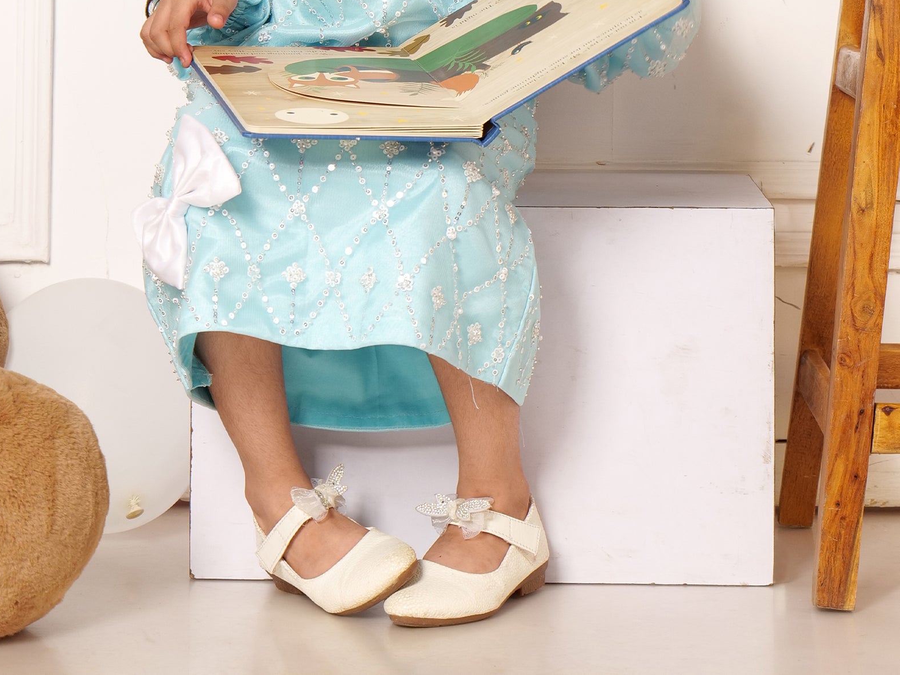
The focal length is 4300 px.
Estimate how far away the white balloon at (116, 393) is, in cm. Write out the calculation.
Opposite edges: (46, 287), (176, 502)
True span ≈ 18.8 cm
Apparent span = sqrt((176 - 46)^2 + (502 - 287)^2) = 251 px
Depth = focal length * true span / apparent span = 4300 * 18.8 / 251 = 322.1 cm
